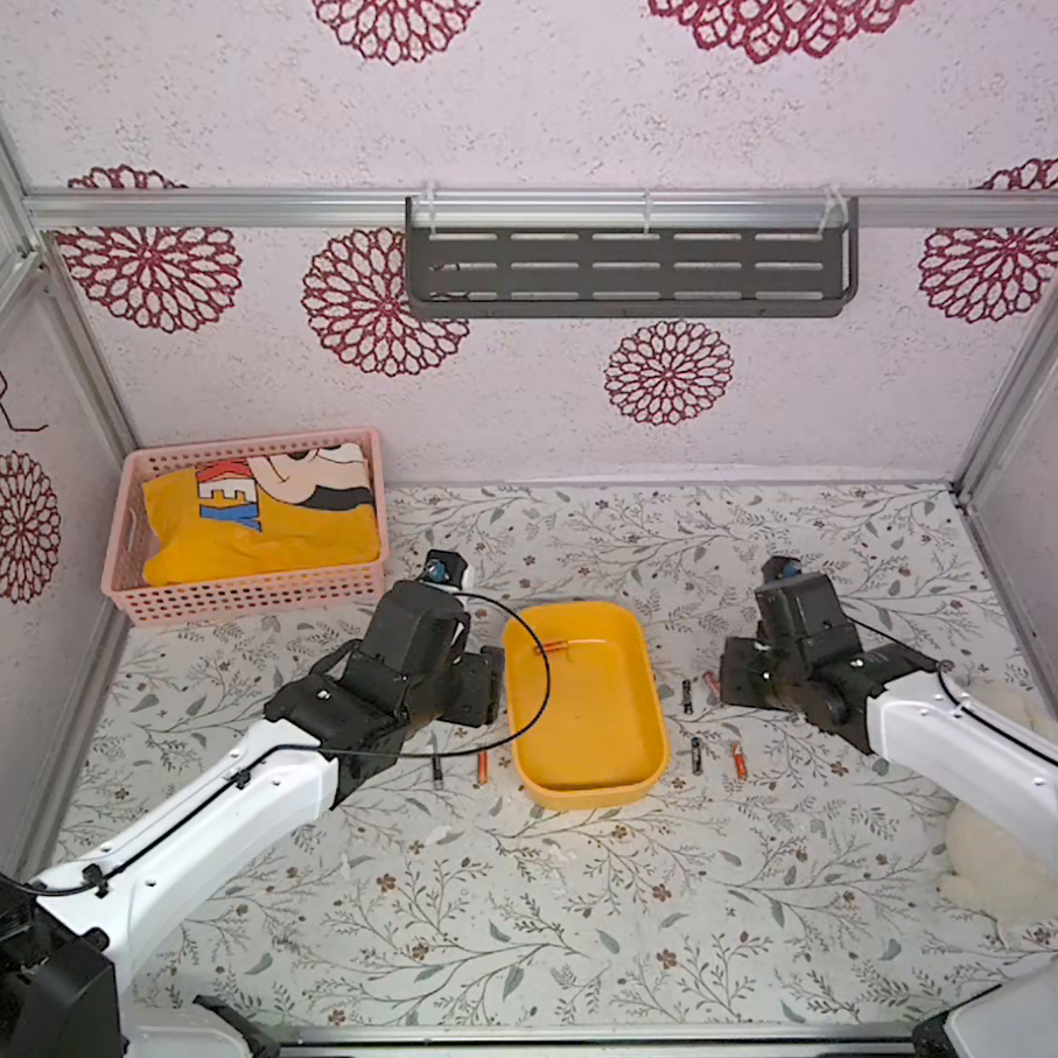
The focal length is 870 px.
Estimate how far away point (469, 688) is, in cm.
74.6
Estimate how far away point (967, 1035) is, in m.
0.639
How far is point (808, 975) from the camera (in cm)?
82.9
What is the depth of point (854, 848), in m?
0.909
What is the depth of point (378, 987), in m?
0.823
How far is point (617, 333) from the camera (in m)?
1.108
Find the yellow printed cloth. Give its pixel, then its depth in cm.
(309, 502), 113.1 cm
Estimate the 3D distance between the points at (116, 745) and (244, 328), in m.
0.524
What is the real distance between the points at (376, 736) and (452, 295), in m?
0.649
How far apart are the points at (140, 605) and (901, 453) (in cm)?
105.0
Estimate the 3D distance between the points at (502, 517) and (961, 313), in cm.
64.3
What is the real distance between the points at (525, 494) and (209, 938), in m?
0.684
